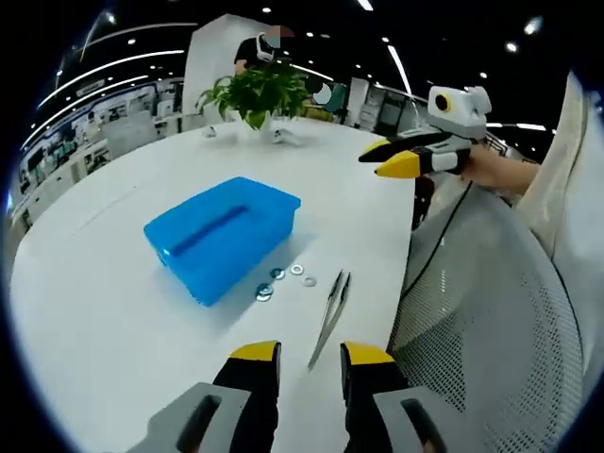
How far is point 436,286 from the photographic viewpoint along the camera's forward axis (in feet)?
0.756

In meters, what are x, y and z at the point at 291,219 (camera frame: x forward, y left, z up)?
(0.255, 0.028, 0.034)

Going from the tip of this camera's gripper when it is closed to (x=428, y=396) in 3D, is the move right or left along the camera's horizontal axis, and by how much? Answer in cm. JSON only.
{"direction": "right", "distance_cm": 3.8}

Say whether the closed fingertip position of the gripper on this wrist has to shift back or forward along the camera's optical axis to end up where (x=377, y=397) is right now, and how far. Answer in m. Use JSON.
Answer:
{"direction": "back", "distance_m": 0.063}

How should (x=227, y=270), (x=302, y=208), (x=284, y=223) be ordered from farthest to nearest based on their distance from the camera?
1. (x=302, y=208)
2. (x=284, y=223)
3. (x=227, y=270)

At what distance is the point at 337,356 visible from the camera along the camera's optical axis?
162 mm

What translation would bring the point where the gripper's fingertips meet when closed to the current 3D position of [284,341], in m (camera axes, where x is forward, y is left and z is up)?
(0.051, 0.029, -0.029)

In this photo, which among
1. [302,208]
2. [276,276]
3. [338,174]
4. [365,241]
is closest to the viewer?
[276,276]

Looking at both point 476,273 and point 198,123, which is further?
point 198,123

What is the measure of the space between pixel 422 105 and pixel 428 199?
4.862m

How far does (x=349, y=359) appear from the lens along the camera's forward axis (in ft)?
0.273

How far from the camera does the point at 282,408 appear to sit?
0.119 meters

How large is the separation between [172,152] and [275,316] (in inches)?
27.70

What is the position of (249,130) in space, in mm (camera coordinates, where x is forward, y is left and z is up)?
(611, 230, 418)

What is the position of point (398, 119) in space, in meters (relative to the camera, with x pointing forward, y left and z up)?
(4.122, -2.258, 3.326)

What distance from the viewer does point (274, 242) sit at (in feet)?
0.794

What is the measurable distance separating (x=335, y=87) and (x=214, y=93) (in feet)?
4.467

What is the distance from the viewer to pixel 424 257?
0.285 m

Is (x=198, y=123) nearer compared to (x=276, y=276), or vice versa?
(x=276, y=276)

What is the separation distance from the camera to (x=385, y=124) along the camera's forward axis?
432.5cm

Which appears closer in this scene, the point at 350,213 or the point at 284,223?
the point at 284,223

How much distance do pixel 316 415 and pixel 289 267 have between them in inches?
6.46

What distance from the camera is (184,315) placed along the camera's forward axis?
0.162 m

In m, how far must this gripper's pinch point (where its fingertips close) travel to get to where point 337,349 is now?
0.067

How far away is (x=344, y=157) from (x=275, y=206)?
47.8 centimetres

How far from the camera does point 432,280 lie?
24.2 cm

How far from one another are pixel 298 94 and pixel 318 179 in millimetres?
373
